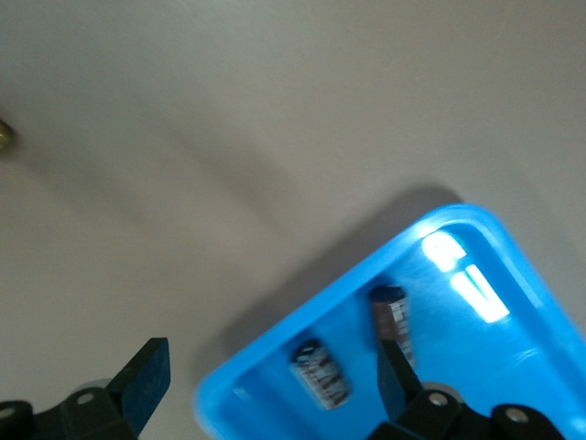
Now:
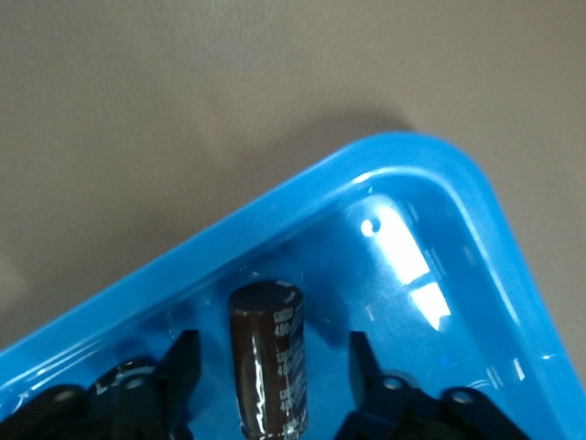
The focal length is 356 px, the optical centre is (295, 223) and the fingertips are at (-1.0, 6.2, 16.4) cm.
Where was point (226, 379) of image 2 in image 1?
[363, 346]
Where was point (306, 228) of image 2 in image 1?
[401, 255]
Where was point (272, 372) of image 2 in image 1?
[395, 333]
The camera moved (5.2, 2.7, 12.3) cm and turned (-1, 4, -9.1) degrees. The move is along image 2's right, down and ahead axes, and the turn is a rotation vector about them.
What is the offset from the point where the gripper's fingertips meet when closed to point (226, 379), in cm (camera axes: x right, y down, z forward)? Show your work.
Match in image 1: (363, 346)
Lens distortion: small
Corrected for the turn = (363, 346) rotated by (1, -4, 9.1) degrees = (318, 345)
Shift in x = 318 - 226 = 92 px
Pixels from centre = 318 - 295 = 23 px
Depth = (focal length * move right - pixels from centre * move ahead) / shift = (356 * 5.2 - 23 * 12.3) / 92 = (1851.2 - 282.9) / 92 = 1568.3 / 92 = 17.0 cm
Right of the camera = (x - centre x) * depth / focal length = (226 - 295) * 17.0 / 356 = -3.3 cm
Down from the camera = (y - centre y) * depth / focal length = (379 - 223) * 17.0 / 356 = 7.4 cm
Offset = (right, down, depth) - fingertips = (-3.3, 7.4, 17.0) - (-1.0, 6.2, 16.4) = (-2.3, 1.2, 0.6) cm
Between the fingers? maybe
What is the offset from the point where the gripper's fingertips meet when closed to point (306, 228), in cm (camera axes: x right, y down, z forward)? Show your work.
Match in image 1: (401, 255)
Lens distortion: small
Corrected for the turn = (401, 255) rotated by (1, -4, 9.1) degrees = (369, 262)
Shift in x = 369 - 306 = 63 px
Pixels from centre = 369 - 295 = 74 px
Depth = (focal length * move right - pixels from centre * move ahead) / shift = (356 * 5.2 - 74 * 12.3) / 63 = (1851.2 - 910.2) / 63 = 941 / 63 = 14.9 cm
Right of the camera = (x - centre x) * depth / focal length = (306 - 295) * 14.9 / 356 = 0.5 cm
Down from the camera = (y - centre y) * depth / focal length = (228 - 223) * 14.9 / 356 = 0.2 cm
Offset = (right, down, depth) - fingertips = (0.5, 0.2, 14.9) - (-1.0, 6.2, 16.4) = (1.5, -6.0, -1.5) cm
Between the fingers? no
